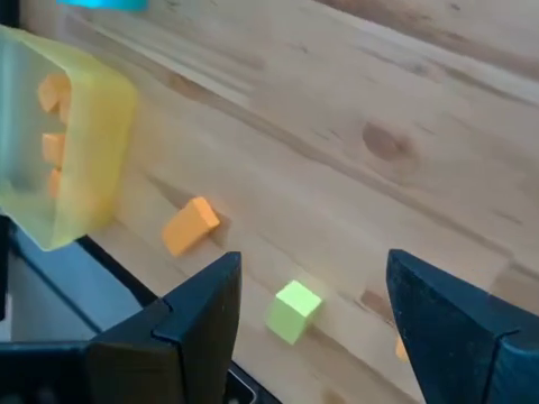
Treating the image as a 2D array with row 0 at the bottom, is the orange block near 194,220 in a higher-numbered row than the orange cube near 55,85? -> No
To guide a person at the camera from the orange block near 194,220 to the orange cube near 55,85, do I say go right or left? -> Left
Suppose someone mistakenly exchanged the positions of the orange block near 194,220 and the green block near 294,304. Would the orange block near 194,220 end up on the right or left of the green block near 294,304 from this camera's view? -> Right
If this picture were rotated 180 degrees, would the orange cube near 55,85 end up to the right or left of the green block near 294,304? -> Right
